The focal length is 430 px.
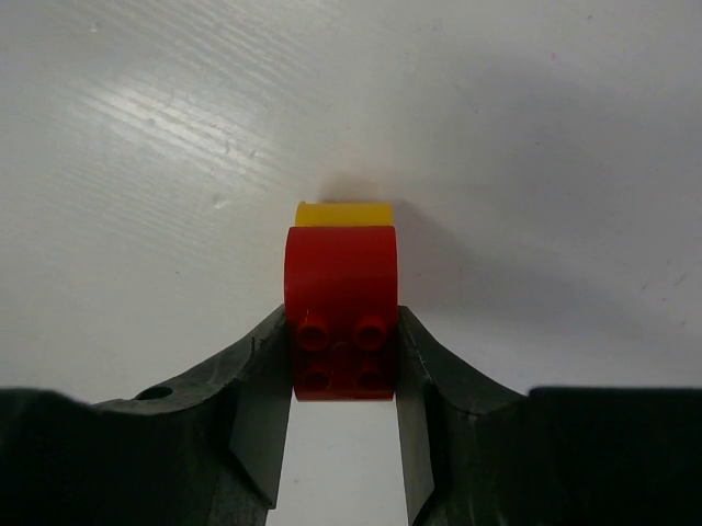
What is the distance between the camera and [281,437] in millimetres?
119

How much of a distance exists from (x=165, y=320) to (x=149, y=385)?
0.04 m

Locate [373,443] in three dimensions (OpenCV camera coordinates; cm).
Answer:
(0.7, 9.6, 22.6)

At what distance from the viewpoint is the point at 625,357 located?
19.6 cm

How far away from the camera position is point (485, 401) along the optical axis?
0.07m

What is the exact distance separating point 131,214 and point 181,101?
5.1 cm

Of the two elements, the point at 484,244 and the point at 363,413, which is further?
the point at 363,413

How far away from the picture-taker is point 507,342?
0.637 feet

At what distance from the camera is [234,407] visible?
7.6cm

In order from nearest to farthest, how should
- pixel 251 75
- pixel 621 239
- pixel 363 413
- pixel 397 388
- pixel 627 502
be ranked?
pixel 627 502
pixel 397 388
pixel 251 75
pixel 621 239
pixel 363 413

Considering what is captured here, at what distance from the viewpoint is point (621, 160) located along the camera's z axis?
6.15 inches

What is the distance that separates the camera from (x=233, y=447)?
75mm

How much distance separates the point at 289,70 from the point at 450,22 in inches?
2.17

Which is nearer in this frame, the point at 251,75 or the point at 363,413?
the point at 251,75

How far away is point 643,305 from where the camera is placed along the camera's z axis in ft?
0.60

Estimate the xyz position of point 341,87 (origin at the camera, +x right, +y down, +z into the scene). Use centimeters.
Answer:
(-0.6, -6.0, 14.8)

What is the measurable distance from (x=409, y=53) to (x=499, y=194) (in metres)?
0.06

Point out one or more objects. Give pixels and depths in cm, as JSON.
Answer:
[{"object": "red-and-yellow lego", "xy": [341, 293], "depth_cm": 11.9}]
